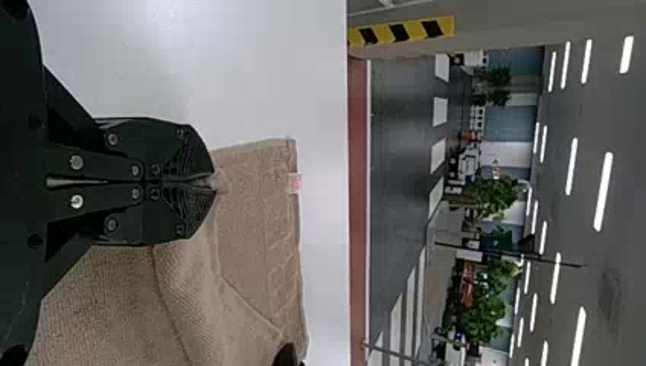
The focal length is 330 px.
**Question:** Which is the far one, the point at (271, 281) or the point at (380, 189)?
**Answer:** The point at (380, 189)

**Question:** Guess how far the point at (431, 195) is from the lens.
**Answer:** ~6.79 m

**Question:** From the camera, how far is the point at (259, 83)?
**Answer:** ~0.38 m

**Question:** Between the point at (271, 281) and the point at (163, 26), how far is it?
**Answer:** ~0.29 m

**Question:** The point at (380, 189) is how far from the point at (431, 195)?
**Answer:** ~3.60 m

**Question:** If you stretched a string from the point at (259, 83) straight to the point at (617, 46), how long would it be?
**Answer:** ~6.98 m

